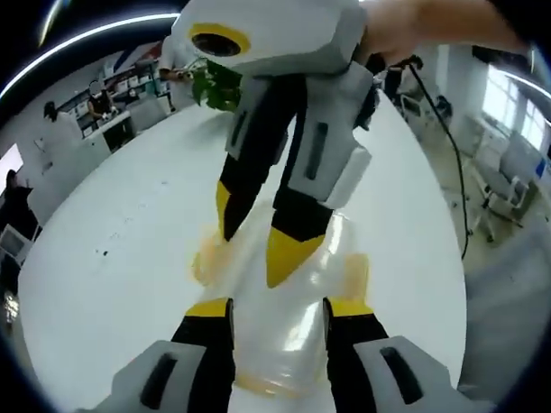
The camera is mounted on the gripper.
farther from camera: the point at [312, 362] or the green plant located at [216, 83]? the green plant located at [216, 83]
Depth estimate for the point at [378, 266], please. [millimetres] 212 mm
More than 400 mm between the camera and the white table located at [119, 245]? no
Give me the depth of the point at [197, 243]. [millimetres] 259 mm
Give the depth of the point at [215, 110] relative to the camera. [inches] 32 in
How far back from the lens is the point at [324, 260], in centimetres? 23 cm
